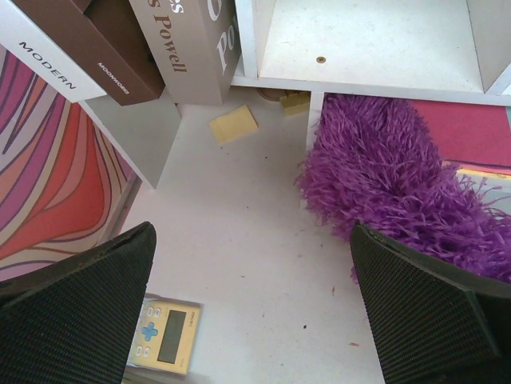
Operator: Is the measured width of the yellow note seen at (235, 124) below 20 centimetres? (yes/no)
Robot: yes
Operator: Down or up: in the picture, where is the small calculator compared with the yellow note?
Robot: down
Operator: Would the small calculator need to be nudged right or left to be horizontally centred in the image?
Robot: right
